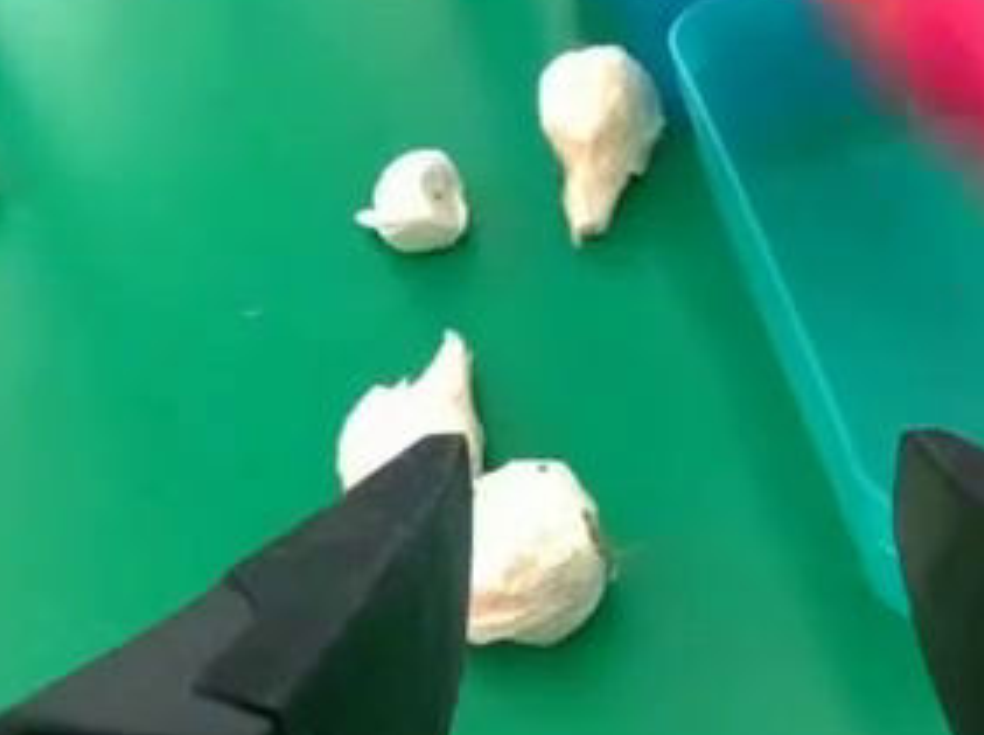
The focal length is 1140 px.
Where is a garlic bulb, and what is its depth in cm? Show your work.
Position in the image: (411, 407)
Opposite edges: (348, 415), (470, 401)
Span in the image = √((470 - 348)² + (415 - 401)²) = 123 px
Physical span ≈ 3.3 cm
Depth = focal length · physical span / span in the image = 1140 · 3.3 / 123 = 30.6 cm
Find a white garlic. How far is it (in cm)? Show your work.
Position in the image: (597, 89)
Opposite edges: (583, 51), (621, 193)
Span in the image = √((621 - 583)² + (193 - 51)²) = 147 px
Physical span ≈ 4.9 cm
Depth = focal length · physical span / span in the image = 1140 · 4.9 / 147 = 38.0 cm
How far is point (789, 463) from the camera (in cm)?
30.8
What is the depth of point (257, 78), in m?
0.480
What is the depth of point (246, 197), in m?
0.426
